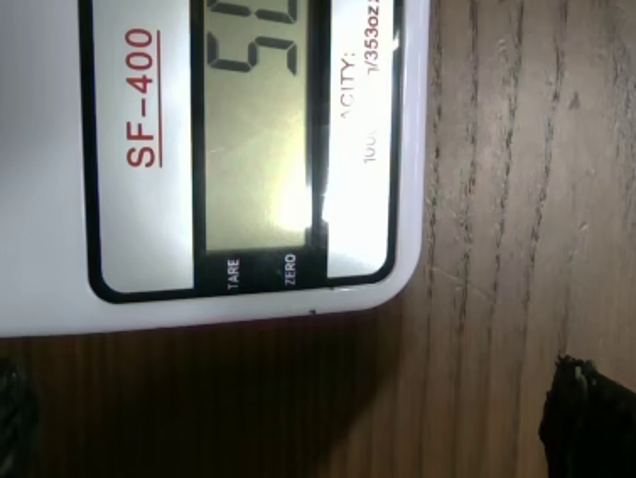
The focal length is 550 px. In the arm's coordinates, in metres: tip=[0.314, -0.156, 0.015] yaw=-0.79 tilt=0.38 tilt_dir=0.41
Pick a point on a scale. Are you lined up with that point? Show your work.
Scale: at (5, 152)
Spot straight below the gripper: (273, 342)
Gap right in the image ≈ -0.045 m
Gap up in the image ≈ 0.042 m
Image right, in the arm's axes = (cos(yaw), sin(yaw)) = (cos(-0.79), sin(-0.79)) = (0.704, -0.710)
Image up, in the arm's axes = (-sin(yaw), cos(yaw)) = (0.710, 0.704)
Move = gap right × image right + gap up × image up = -0.045 × (0.704, -0.710) + 0.042 × (0.710, 0.704) = (-0.002, 0.062) m
Target = tip + move = (0.314, -0.156) + (-0.002, 0.062) = (0.312, -0.094) m
Distance to move = √((-0.002)² + 0.062²) = 0.062 m
Lined up (within 0.02 m)? 0.062 ≥ 0.02, so no
